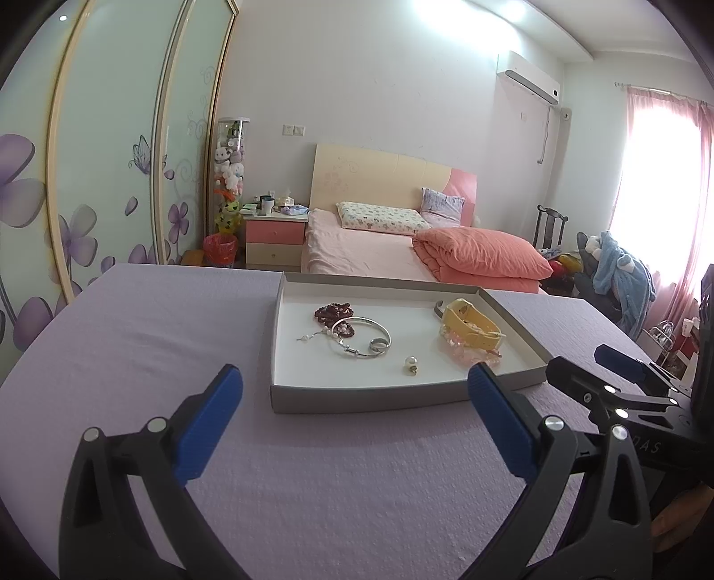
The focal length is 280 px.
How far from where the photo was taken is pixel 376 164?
6.721 ft

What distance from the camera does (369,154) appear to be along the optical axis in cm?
200.4

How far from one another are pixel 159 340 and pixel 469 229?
151.3 cm

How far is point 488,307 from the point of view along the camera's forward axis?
1.341 feet

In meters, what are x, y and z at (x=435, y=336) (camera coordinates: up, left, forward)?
(-0.058, -0.104, 0.344)

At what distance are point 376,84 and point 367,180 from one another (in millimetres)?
858

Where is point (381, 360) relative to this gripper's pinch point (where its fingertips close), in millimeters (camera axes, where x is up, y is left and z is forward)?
(-39, -28, 158)

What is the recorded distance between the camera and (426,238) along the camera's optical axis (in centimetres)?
150.2

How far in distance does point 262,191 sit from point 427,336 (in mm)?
2072

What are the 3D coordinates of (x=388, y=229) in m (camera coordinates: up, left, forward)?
(0.422, -0.224, 1.847)

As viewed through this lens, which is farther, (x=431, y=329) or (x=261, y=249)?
(x=261, y=249)

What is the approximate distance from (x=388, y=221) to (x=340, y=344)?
164.4cm

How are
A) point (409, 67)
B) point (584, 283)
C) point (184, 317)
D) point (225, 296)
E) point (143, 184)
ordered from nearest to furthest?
point (184, 317)
point (225, 296)
point (143, 184)
point (584, 283)
point (409, 67)

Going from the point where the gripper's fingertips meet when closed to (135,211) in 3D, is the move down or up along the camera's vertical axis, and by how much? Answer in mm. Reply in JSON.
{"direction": "up", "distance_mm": 421}

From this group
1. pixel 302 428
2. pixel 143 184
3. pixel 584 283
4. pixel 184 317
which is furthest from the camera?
pixel 584 283

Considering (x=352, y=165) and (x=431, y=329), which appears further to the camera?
(x=352, y=165)

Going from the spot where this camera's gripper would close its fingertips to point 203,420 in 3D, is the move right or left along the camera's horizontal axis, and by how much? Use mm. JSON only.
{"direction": "left", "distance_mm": 47}

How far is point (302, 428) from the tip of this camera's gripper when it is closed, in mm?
110

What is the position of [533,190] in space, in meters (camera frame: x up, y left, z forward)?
(1.134, -1.993, 2.454)

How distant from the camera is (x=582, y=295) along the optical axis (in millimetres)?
1560

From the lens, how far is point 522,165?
2.296 meters

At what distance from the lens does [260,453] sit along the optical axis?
17.0cm

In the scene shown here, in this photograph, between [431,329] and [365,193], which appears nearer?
[431,329]

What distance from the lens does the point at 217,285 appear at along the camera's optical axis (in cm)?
37.1

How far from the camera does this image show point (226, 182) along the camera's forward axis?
5.764 feet

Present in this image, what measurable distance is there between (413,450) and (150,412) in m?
0.225

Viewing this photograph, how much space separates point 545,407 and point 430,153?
2353 mm
